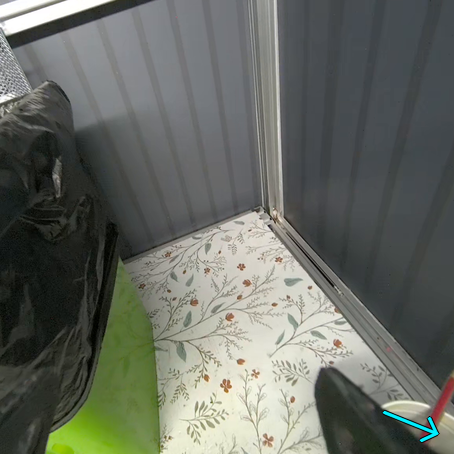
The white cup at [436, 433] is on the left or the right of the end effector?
Right for the white cup at [436, 433].
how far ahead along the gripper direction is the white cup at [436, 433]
2.8 in in the pointing direction.
